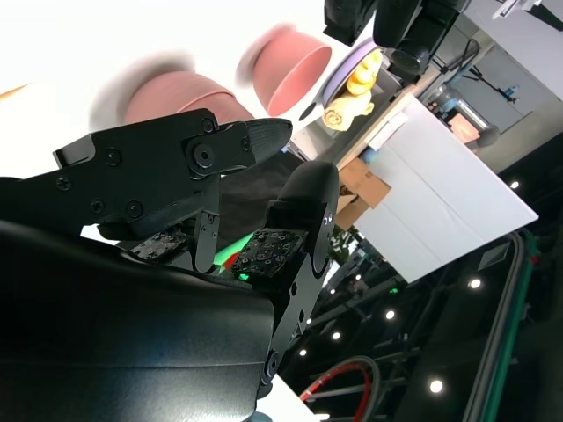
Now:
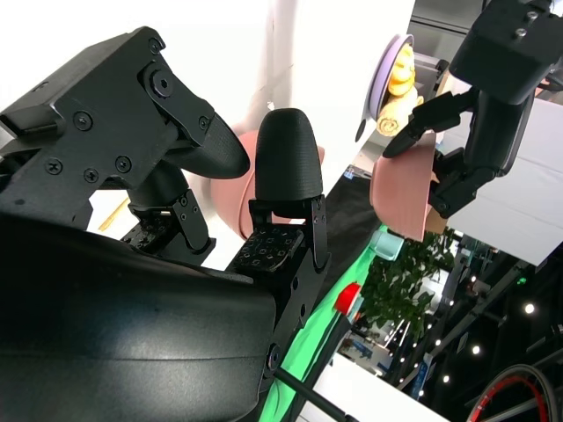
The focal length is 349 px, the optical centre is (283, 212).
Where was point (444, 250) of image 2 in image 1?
[344, 245]
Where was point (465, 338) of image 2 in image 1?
[332, 323]
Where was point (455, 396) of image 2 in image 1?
[305, 368]
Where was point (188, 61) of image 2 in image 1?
out of view
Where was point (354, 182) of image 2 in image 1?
[286, 156]
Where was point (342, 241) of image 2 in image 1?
[254, 207]
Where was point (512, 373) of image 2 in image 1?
[356, 361]
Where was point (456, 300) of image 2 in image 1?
[337, 290]
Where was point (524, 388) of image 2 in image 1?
[360, 375]
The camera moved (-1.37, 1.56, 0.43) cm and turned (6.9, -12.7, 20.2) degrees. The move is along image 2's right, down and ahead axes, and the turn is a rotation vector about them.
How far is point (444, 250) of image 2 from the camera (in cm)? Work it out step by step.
In image 1: (344, 245)
Lens distortion: small
Without the rotation = (344, 245) rotated by (-6.9, 12.7, -20.2) degrees = (445, 252)
Parallax in y = 252 − 250 = 2 px, too small to triangulate
Estimated depth ≈ 410.8 cm
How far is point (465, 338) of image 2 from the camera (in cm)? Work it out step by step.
In image 1: (332, 323)
Lens distortion: small
Without the rotation = (332, 323) rotated by (-6.9, 12.7, -20.2) degrees = (466, 339)
Parallax in x = 466 − 465 = 1 px, too small to triangulate
Estimated depth ≈ 534.0 cm
